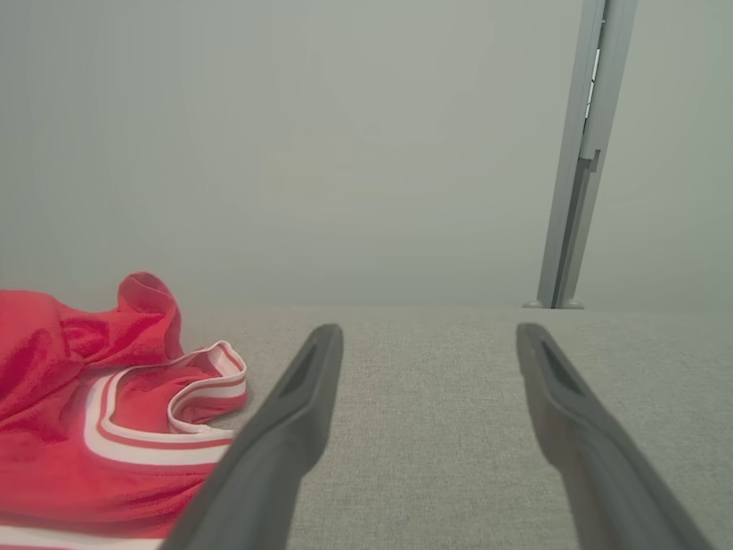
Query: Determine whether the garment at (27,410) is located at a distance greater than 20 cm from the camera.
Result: yes
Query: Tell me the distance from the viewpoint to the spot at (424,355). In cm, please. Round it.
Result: Looks like 36 cm.
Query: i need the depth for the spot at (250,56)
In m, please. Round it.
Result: Somewhere near 0.61 m.
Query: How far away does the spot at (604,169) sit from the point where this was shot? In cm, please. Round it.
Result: About 63 cm.
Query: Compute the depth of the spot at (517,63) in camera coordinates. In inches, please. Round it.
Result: It's 23 in away.
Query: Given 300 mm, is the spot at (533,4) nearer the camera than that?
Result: no
